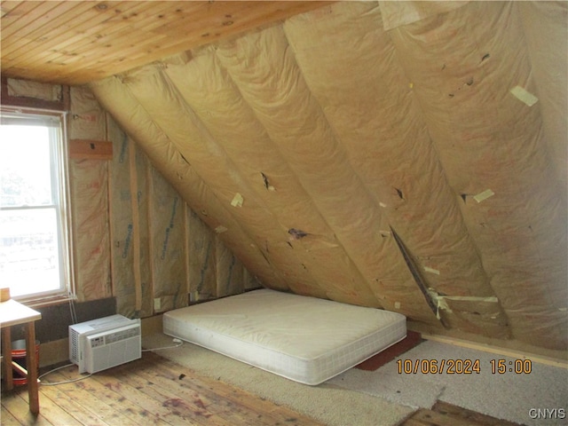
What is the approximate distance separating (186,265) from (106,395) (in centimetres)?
159

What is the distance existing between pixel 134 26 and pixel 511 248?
2413mm

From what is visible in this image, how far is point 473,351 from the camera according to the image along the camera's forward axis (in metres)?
3.44

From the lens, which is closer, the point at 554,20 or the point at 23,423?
the point at 554,20

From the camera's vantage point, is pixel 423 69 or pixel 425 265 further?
pixel 425 265

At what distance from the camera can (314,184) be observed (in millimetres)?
3066

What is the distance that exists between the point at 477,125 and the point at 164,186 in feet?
9.39

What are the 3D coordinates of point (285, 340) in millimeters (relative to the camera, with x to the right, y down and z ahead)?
(10, 922, 3291)

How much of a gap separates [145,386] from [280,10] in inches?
98.1

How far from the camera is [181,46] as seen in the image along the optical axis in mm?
2592

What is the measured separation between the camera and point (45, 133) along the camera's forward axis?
139 inches

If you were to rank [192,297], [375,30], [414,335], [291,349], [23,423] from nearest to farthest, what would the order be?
[375,30], [23,423], [291,349], [414,335], [192,297]

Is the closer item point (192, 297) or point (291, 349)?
point (291, 349)

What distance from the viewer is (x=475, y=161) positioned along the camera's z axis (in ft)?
7.59

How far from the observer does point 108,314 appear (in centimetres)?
384

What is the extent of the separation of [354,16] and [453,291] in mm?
2089

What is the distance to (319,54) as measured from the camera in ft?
7.35

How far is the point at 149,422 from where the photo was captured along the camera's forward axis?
259 cm

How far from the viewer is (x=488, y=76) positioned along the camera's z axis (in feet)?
6.36

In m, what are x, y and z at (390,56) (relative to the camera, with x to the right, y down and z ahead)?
(0.49, -0.72, 2.10)

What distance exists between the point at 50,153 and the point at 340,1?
8.62ft

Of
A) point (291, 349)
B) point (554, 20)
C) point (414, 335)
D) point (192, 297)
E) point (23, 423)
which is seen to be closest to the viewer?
point (554, 20)

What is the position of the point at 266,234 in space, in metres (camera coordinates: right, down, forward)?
(-0.15, 0.19, 3.96)
